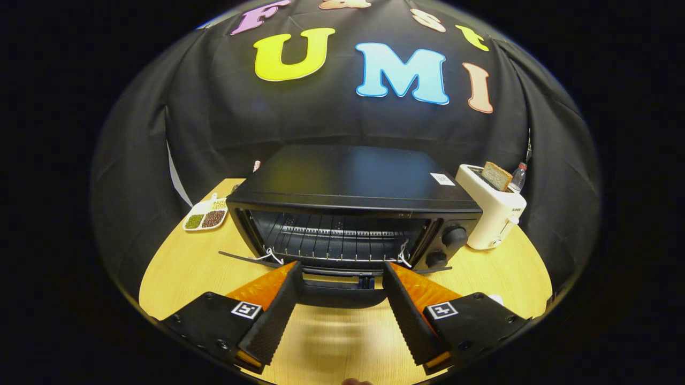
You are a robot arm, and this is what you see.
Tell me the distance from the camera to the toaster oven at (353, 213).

Roughly 171 millimetres from the viewpoint.

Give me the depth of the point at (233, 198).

The depth is 175 millimetres.

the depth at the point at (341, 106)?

Approximately 507 millimetres.

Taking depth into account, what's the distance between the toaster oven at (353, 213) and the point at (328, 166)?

About 118 millimetres.

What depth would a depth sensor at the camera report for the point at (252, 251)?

236 millimetres.

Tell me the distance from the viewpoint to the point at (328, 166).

The depth is 258 millimetres.

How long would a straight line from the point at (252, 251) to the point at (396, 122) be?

Approximately 600 millimetres.

